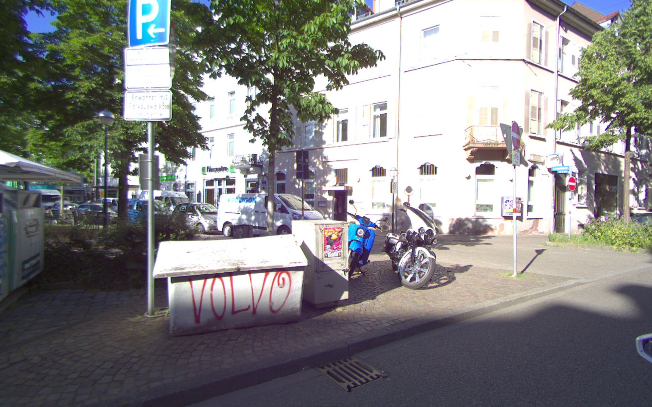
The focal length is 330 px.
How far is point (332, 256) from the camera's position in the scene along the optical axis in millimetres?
4396

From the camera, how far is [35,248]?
16.8ft

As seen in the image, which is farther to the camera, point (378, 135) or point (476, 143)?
point (378, 135)

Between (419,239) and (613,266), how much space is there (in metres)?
6.17

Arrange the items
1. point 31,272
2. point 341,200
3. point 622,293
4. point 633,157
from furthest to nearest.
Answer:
point 633,157 > point 341,200 > point 622,293 > point 31,272

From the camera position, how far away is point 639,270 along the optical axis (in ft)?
26.6

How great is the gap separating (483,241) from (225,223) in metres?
11.2

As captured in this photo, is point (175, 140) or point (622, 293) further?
point (175, 140)

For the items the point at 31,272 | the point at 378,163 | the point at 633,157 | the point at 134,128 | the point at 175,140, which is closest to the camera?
the point at 31,272

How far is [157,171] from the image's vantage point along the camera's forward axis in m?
37.6

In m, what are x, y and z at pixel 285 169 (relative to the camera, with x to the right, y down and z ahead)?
(-3.37, -2.79, 26.34)

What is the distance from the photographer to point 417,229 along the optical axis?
230 inches

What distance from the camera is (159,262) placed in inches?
220

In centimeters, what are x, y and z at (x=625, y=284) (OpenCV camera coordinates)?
(586, 149, 660)

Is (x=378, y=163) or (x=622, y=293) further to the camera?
(x=378, y=163)

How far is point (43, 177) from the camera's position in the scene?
13.8 metres

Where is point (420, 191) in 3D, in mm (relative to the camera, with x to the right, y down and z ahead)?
(5602, -832, 20382)

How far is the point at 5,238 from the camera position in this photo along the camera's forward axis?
13.5 feet

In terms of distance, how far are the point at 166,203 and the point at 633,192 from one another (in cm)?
3503

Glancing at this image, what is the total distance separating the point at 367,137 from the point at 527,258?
13.9m

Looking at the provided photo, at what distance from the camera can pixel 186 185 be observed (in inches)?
1351

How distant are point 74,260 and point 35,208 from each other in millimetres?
1049

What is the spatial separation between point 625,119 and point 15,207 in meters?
19.1
